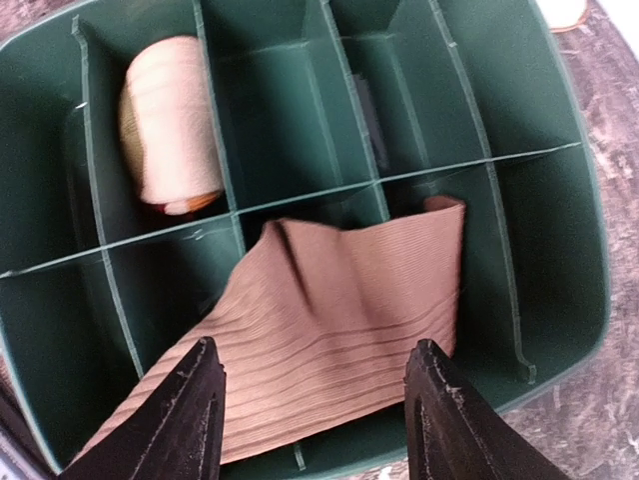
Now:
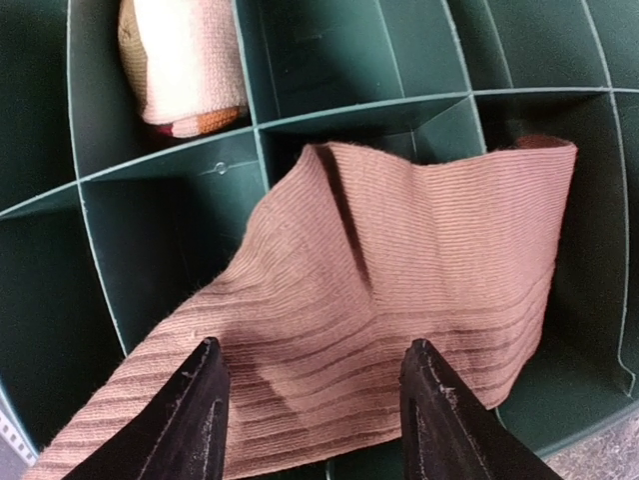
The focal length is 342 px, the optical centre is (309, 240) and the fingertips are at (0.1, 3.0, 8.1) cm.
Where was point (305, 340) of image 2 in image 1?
[273, 353]
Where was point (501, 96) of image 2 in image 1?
[401, 179]
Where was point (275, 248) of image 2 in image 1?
[249, 293]
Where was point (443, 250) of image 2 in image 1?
[363, 288]
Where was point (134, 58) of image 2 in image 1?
[133, 150]
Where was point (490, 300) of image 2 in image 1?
[398, 319]
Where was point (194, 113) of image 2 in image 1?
[183, 197]
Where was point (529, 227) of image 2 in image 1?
[425, 267]
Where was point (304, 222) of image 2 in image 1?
[268, 275]
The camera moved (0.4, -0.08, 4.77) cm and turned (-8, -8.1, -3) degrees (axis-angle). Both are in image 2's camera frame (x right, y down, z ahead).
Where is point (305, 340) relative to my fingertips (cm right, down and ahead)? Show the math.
Match in image 1: (273, 353)
Lens distortion: too large to triangulate
Depth by eye: about 9.0 cm
Right of the camera = (x - centre x) * depth / focal length = (305 - 309) * 9.0 / 342 = -0.1 cm
Down from the camera = (y - centre y) * depth / focal length = (340 - 240) * 9.0 / 342 = 2.6 cm
Offset = (right, down, depth) - fingertips = (-0.1, 2.6, 9.0) - (0.1, 3.0, 8.1) = (-0.2, -0.4, 0.9) cm
If I closed now, would that point be between the fingertips? maybe
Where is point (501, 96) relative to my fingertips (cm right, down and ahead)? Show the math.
Match in image 1: (401, 179)
Lens distortion: too large to triangulate
Depth by eye: about 8.5 cm
Right of the camera: about 5.7 cm
Down from the camera: about -4.3 cm
Offset = (right, down, depth) - fingertips = (5.7, -4.3, 8.5) - (0.1, 3.0, 8.1) = (5.6, -7.3, 0.4) cm
If I closed now, would that point be between the fingertips? no
